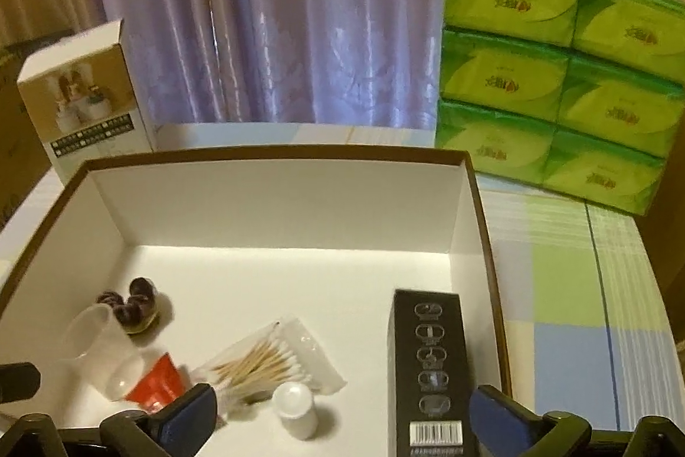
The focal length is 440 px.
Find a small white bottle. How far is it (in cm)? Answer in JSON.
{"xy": [295, 408], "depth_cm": 27.4}
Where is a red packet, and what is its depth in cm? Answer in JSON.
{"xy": [157, 381], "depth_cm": 31.0}
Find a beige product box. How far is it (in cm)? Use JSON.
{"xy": [86, 104], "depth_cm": 41.8}
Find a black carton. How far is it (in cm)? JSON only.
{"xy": [434, 378], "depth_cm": 24.6}
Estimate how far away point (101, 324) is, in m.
0.311
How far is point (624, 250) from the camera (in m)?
0.406
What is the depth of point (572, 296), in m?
0.375
